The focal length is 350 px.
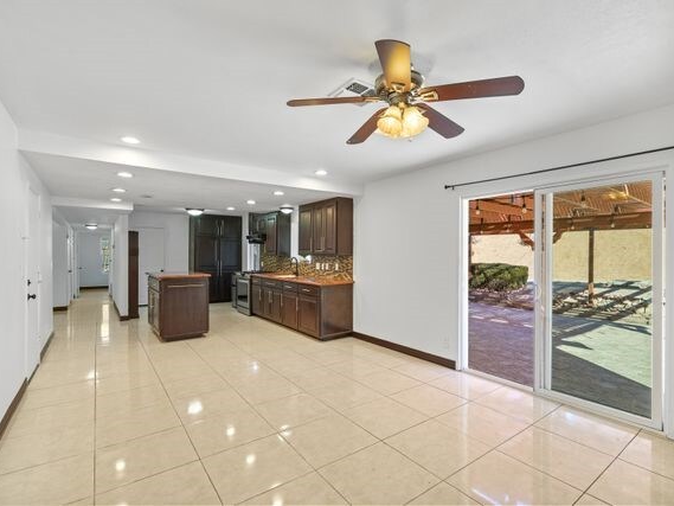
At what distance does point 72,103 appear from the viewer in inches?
105

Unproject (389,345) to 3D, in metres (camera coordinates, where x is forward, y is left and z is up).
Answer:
(4.99, -0.77, -1.34)

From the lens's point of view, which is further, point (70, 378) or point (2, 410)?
point (70, 378)

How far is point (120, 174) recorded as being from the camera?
13.8 ft

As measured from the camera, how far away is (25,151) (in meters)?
3.23

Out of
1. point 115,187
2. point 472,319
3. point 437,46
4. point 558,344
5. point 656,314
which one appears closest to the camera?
point 437,46

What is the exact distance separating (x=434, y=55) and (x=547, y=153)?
1959 millimetres

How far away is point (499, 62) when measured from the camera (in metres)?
1.98

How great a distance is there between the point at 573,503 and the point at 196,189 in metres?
5.36

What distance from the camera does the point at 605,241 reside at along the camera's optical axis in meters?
3.06

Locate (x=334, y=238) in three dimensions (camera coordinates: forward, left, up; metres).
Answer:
(5.71, 0.03, 0.23)

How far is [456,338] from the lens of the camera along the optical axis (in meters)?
4.05

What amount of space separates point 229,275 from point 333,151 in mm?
6614

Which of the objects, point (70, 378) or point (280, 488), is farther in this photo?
point (70, 378)

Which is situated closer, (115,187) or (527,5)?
(527,5)

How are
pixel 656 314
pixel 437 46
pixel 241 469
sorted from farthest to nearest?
pixel 656 314 > pixel 241 469 > pixel 437 46

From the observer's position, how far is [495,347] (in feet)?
16.1

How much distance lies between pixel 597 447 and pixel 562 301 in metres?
1.31

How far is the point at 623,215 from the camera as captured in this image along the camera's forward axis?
292 centimetres

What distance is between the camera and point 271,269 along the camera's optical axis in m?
8.42

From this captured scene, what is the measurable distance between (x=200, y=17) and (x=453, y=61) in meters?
1.36

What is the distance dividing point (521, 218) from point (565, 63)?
24.2 ft

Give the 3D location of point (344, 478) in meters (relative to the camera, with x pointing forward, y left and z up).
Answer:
(2.12, -0.05, -1.38)
